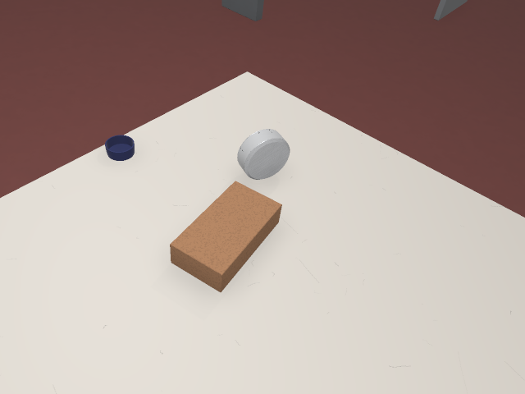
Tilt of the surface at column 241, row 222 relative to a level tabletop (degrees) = 0
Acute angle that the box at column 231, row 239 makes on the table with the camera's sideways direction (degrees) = 59
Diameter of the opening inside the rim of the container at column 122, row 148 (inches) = 2
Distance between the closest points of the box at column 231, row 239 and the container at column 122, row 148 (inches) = 8
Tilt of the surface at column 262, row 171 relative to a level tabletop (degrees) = 90
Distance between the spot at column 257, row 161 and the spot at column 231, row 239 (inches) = 6
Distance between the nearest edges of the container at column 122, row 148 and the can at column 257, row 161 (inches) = 7
